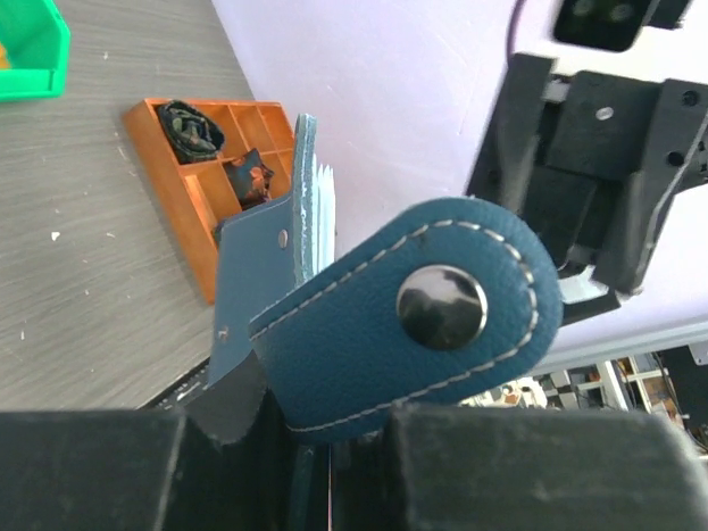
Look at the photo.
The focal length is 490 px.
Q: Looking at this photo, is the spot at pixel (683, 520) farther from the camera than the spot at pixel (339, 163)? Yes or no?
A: no
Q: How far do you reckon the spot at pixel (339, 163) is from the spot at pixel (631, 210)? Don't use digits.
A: seventy-three centimetres
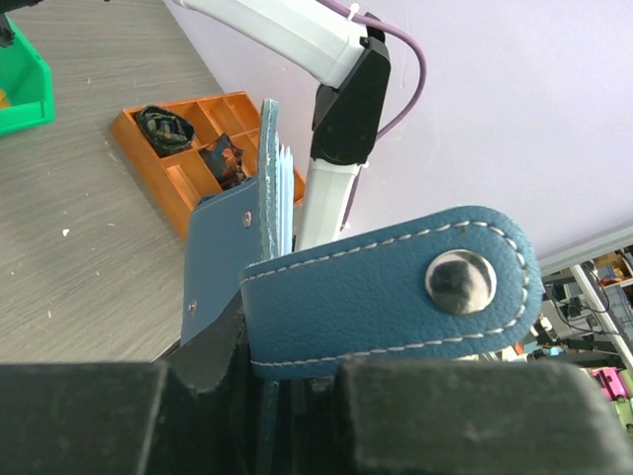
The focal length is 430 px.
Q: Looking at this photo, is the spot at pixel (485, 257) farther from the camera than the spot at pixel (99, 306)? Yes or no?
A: no
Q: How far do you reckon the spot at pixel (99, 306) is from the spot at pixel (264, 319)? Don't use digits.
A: forty-eight centimetres
